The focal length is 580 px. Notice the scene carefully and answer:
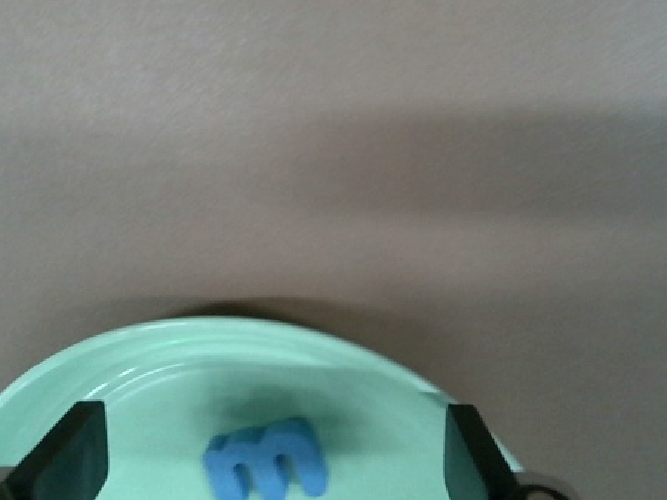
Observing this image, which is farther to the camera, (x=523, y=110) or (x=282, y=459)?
(x=282, y=459)

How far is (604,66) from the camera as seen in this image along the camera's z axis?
162 mm

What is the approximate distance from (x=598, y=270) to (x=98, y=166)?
6.16 inches

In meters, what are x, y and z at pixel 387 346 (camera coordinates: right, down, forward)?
(0.017, 0.030, 0.185)

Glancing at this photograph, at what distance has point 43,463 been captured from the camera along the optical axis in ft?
0.389

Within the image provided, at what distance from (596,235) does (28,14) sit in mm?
184

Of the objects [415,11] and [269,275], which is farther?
[269,275]

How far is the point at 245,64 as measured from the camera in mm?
167

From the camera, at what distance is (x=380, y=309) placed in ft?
0.597

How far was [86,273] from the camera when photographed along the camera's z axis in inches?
7.29

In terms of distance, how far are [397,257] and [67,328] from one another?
0.368ft

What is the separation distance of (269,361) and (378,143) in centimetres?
7.6

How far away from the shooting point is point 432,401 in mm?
160

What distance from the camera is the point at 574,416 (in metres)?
0.187

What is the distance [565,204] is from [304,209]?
0.077 meters

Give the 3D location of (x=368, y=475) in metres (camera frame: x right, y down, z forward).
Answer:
(0.011, 0.073, 0.191)

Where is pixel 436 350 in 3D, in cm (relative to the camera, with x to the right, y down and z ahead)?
(3.2, 3.2, 18.4)

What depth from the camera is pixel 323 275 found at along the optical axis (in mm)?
180

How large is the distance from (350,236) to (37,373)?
10.0 centimetres

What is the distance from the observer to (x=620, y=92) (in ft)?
0.535
